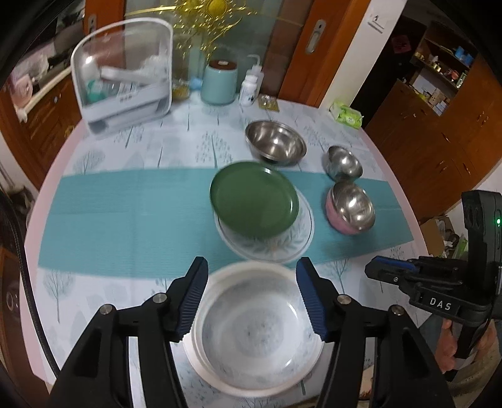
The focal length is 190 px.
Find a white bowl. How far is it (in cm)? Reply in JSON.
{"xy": [251, 342], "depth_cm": 25.0}
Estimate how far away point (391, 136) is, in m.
1.557
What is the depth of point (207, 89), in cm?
49.0
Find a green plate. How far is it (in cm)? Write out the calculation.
Pixel: (253, 199)
Edges: (211, 182), (295, 218)
Span in the image = √((295 - 211)² + (218 - 182)²) = 91 px
Physical span ≈ 17.4 cm
Distance from the camera = focal length × physical span / span in the image = 190 × 17.4 / 91 = 36.3 cm
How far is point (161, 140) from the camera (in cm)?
41.2
